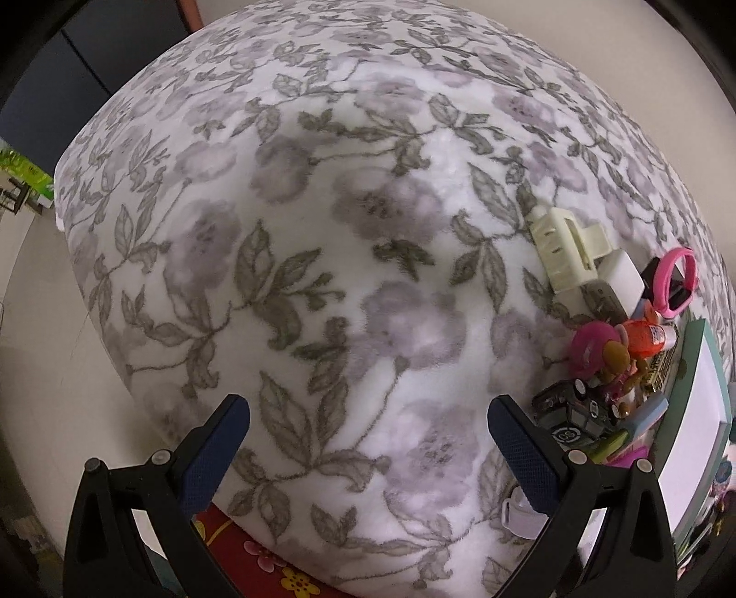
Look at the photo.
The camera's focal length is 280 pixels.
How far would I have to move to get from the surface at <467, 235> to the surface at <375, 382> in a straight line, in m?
0.108 m
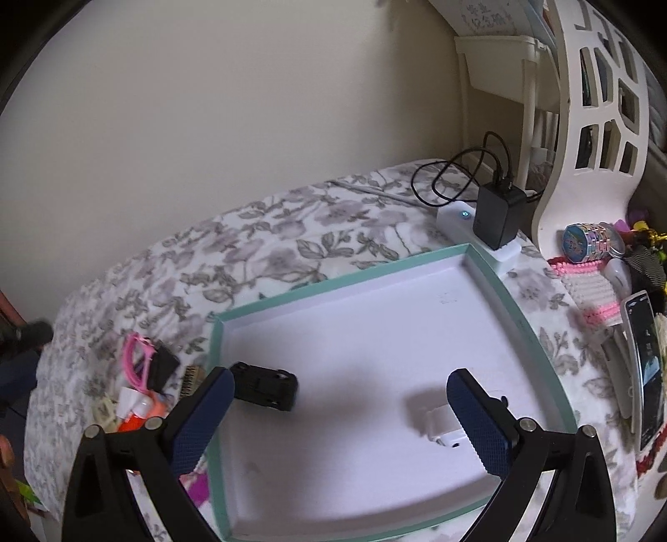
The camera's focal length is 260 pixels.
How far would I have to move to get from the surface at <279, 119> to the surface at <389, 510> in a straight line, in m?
0.576 m
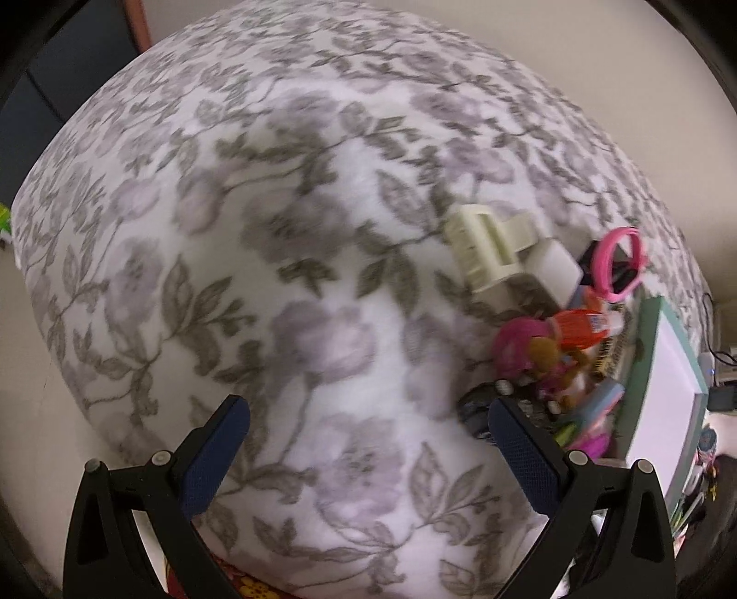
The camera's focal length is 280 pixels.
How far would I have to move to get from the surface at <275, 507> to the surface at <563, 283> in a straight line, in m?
0.242 m
